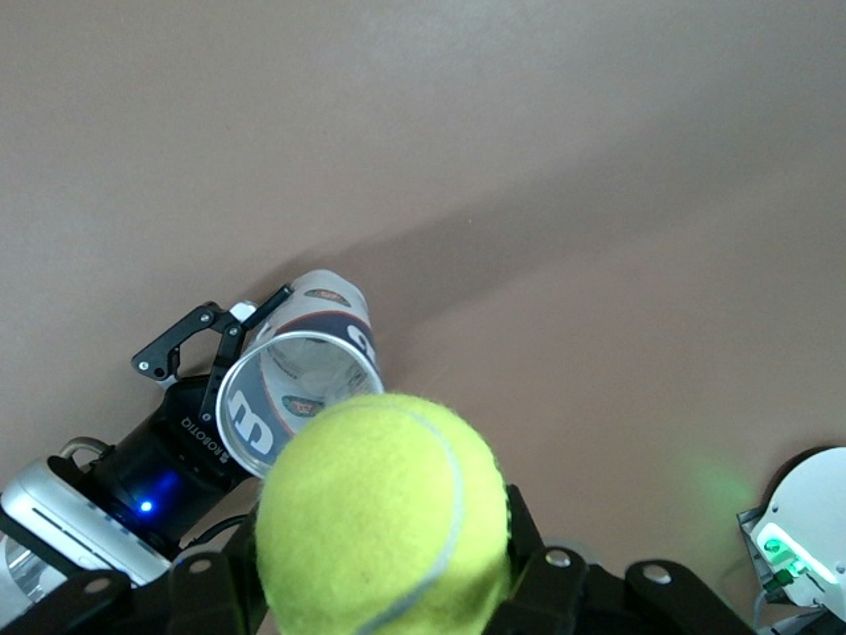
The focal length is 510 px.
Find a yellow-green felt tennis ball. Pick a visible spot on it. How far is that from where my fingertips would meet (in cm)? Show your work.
Where the fingertips would meet: at (392, 506), depth ≈ 16.4 cm
Yellow-green felt tennis ball: at (384, 519), depth ≈ 11.0 cm
Ahead = object depth - fingertip depth = 11.0 - 16.4 = -5.4 cm
Right of the fingertips ≈ 0.2 cm
Down from the fingertips ≈ -1.7 cm
Distance = sqrt(ahead^2 + right^2 + down^2) = sqrt((-5.4)^2 + 0.2^2 + (-1.7)^2) = 5.7 cm
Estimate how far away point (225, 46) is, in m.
0.358
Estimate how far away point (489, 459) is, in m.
0.130
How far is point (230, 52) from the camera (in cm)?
36.0
